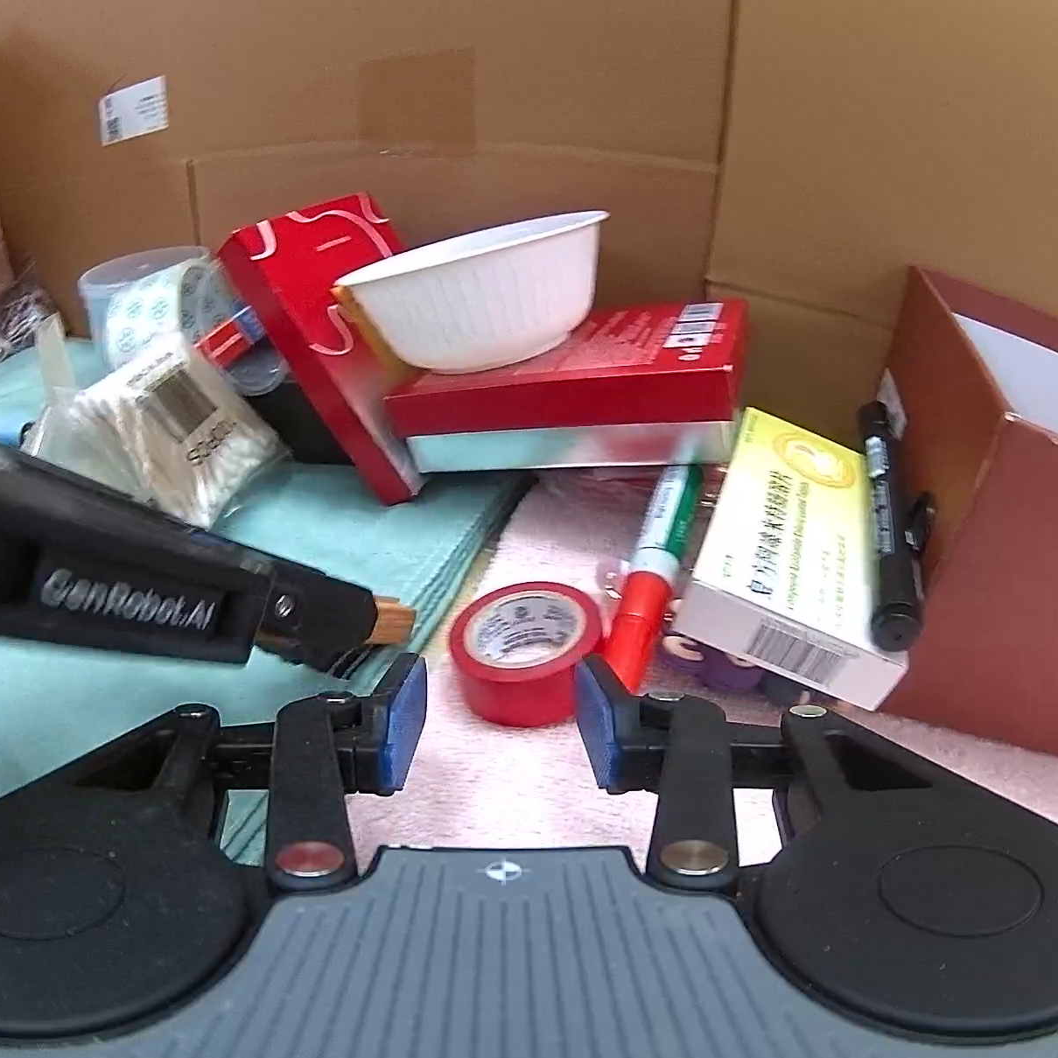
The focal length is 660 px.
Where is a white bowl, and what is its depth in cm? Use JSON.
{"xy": [492, 297], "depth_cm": 22.8}
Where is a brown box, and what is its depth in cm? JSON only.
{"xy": [1046, 444], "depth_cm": 11.6}
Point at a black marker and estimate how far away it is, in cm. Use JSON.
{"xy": [895, 621], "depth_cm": 14.6}
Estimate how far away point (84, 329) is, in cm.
49.4
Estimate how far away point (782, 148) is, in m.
0.255
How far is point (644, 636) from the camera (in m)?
0.179
